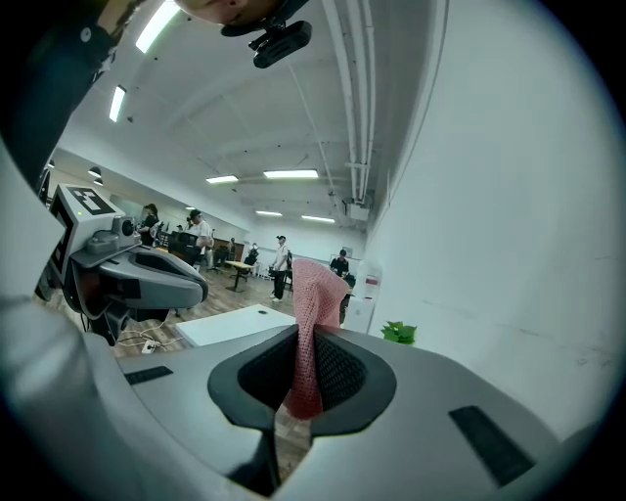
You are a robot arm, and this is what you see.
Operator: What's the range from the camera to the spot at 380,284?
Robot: It's 161 cm away.
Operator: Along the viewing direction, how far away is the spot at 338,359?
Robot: About 7 cm.
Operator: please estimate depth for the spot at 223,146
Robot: That's 296 cm.
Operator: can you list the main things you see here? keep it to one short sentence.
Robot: there's a gripper with a pink cloth, another gripper device on the left, a white table, a green plant, ceiling lights and several people.
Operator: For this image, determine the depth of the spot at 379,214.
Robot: 288 cm.
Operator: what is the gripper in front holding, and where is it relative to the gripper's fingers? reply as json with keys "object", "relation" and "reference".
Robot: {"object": "pink mesh cloth", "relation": "between", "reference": "black gripper fingers"}
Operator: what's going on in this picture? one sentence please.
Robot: a gripper is holding up a piece of pink mesh fabric in a big white room with a wooden floor, with another gripper off to the left and people in the background.
